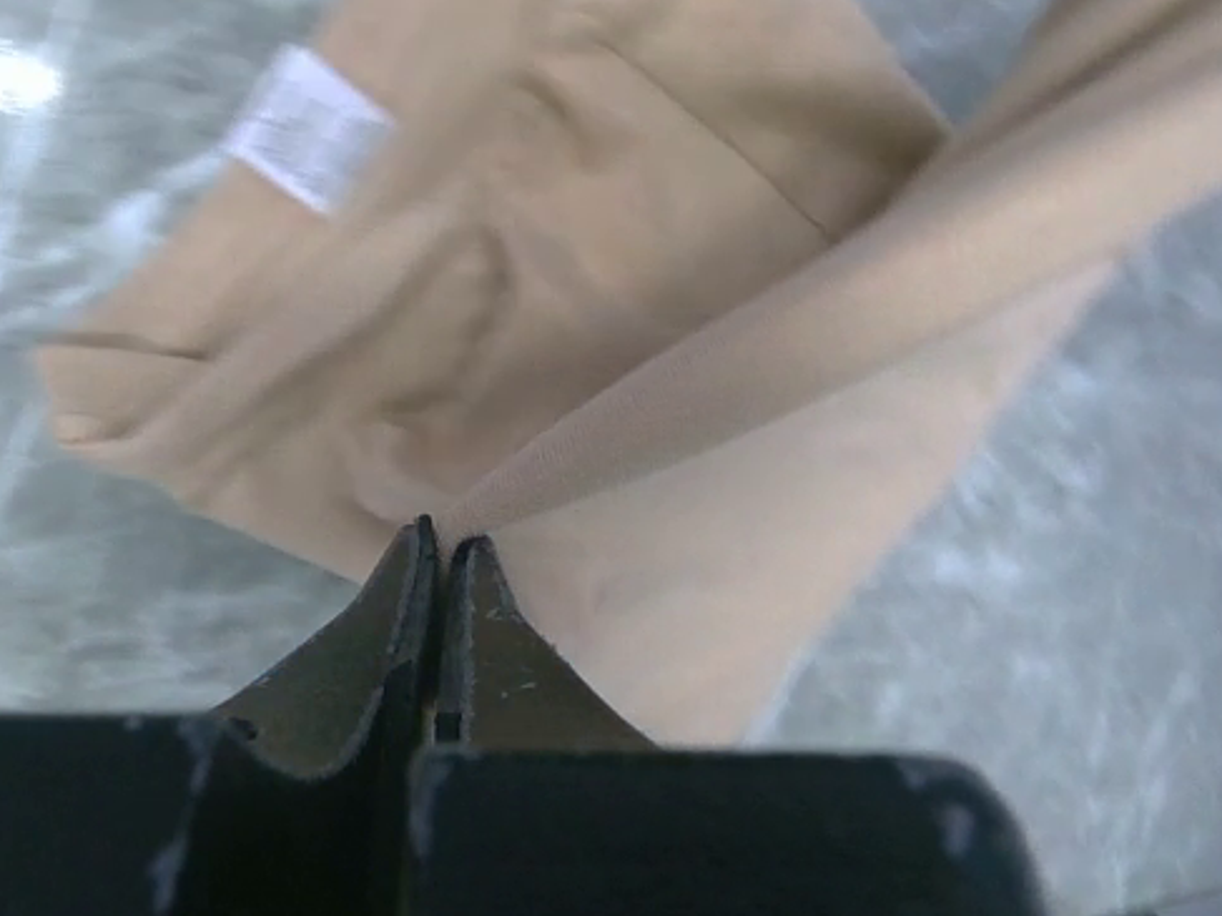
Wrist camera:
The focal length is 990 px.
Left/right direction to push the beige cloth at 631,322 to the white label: left.
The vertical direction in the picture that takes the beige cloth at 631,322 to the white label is up.
